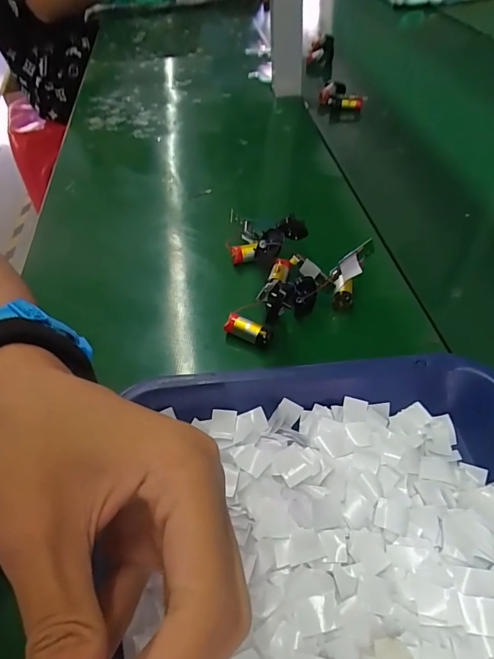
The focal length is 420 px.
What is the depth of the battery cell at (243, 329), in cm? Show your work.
Edges: (226, 321), (268, 340)
Physical size: about 3.5 cm
Size in the image = sqrt((268 - 226)^2 + (340 - 321)^2) = 46 px
Depth = focal length * physical size / size in the image = 420 * 3.5 / 46 = 32.0 cm
